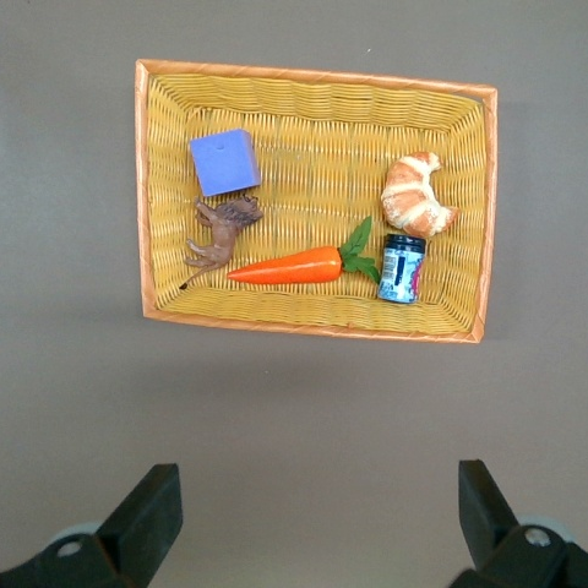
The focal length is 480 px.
Measured along the approach axis, the fingertips are short of the purple cube by 38 centimeters.
In the plane at right angles to the fingers, the tool must move to align with the croissant by 9 centimeters right and 11 centimeters up.
The side-to-side move that centers the gripper on the purple cube is 13 centimeters left.
The fingertips would draw even with the croissant after a forward move of 40 centimeters.
